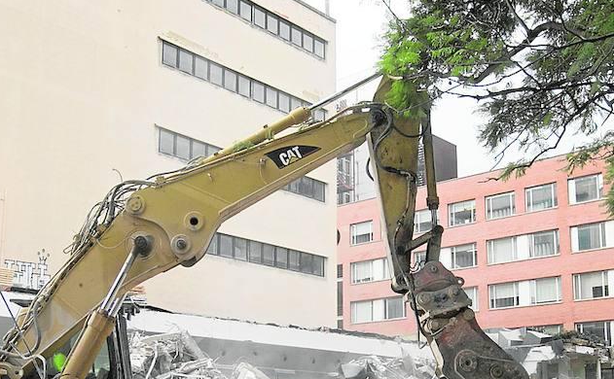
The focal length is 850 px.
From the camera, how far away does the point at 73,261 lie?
8.98 meters

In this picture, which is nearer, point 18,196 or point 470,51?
point 470,51

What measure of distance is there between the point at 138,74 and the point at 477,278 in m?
28.8

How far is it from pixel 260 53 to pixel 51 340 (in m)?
27.5

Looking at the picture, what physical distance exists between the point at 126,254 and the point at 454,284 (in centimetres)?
375

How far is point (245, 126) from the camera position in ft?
111

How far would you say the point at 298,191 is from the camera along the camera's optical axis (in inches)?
1402

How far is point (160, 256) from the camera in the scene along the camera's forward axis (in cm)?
906

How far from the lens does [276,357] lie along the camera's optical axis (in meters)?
27.4

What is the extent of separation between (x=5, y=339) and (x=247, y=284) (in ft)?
76.3

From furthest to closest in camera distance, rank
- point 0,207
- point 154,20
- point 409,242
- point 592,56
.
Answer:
point 154,20
point 0,207
point 409,242
point 592,56

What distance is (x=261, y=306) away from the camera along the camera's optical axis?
32.8 meters

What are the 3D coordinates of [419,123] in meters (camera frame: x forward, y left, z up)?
(9.93, -1.29, 0.75)

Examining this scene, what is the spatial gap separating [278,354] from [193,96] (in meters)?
10.7

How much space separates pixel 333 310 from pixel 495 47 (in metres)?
30.1

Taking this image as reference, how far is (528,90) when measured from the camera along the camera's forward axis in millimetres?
7608

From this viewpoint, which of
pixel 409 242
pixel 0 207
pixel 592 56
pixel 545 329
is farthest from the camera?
pixel 545 329

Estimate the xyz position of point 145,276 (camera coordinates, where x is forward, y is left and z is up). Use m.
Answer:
(9.06, 1.76, -0.95)

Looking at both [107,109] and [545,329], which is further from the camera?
[545,329]

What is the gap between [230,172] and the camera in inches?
369

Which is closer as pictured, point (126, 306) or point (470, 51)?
point (470, 51)

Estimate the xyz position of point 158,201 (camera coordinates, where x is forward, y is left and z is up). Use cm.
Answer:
(911, 162, -13)

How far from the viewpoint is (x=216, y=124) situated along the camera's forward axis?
3293 centimetres
